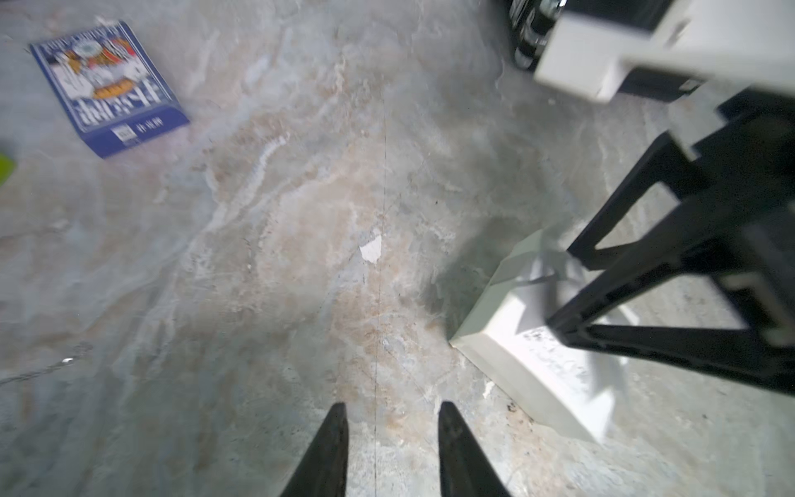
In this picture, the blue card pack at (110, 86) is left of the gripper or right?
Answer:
Left, that's it.
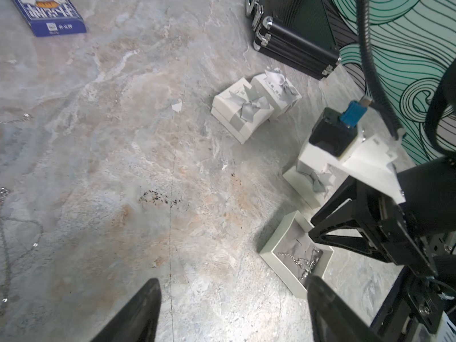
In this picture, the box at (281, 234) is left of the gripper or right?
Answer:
Right, that's it.
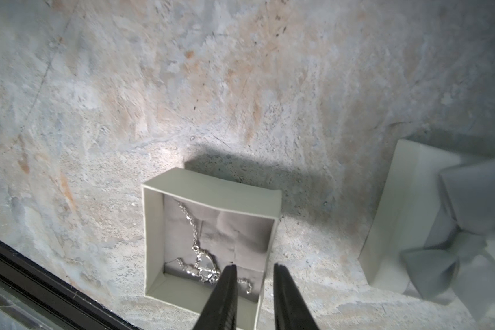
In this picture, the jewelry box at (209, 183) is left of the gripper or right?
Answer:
Left, that's it.
